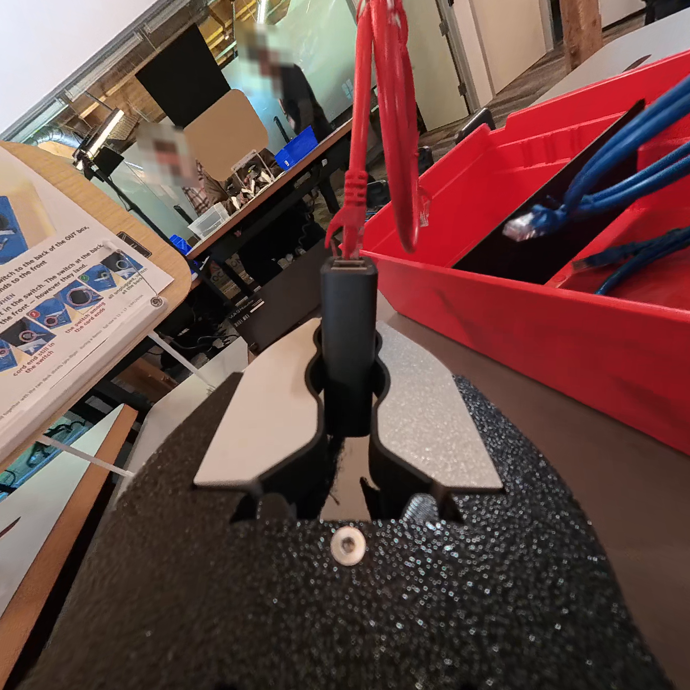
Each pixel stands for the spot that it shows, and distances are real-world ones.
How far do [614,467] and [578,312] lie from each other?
0.313 ft

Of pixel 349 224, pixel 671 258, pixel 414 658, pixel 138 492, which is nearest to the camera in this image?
pixel 414 658

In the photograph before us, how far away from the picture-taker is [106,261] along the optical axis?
1.095 feet

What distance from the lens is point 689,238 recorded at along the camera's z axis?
18.6 cm

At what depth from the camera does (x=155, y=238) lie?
369mm

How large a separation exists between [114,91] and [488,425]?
4.380 m

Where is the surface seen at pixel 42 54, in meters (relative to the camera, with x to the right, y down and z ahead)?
(-2.542, -2.436, 2.431)

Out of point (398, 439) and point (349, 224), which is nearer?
point (398, 439)

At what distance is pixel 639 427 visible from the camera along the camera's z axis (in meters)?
0.145

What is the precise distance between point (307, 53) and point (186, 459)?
4273mm

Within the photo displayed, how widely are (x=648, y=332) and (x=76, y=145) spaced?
472.7 cm

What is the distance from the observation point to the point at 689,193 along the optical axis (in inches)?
8.41

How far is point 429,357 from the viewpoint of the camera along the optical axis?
102 millimetres

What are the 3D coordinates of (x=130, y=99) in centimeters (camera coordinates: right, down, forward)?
(-218.4, -250.7, 295.5)

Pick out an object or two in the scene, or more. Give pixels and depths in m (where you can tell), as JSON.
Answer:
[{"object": "wooden board", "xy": [171, 253], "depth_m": 0.376}, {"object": "red cable", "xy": [360, 112]}, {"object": "red plug", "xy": [353, 231], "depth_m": 0.105}]

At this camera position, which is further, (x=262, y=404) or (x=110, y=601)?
(x=262, y=404)

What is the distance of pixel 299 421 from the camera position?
3.06 inches

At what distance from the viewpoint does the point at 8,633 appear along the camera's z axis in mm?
280
